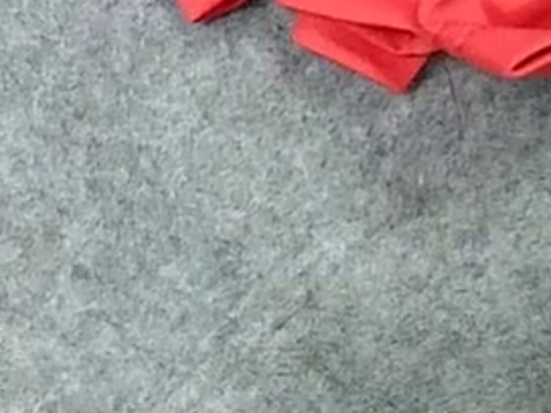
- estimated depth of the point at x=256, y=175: 21.8cm.
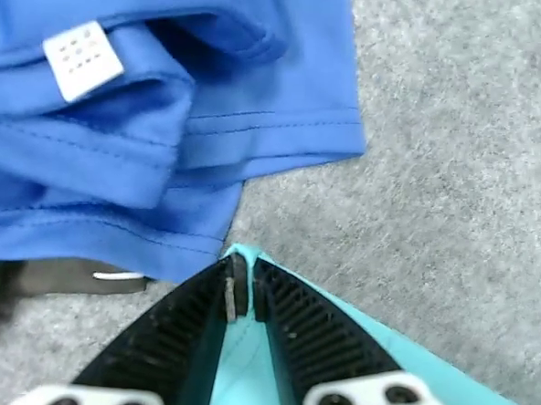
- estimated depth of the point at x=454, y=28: 17.5cm.
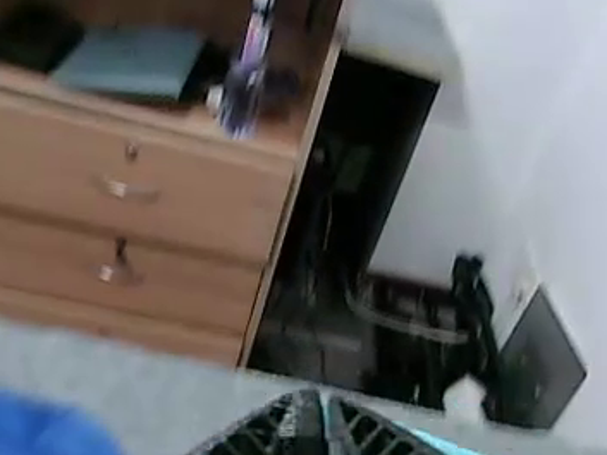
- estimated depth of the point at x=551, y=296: 145.6cm.
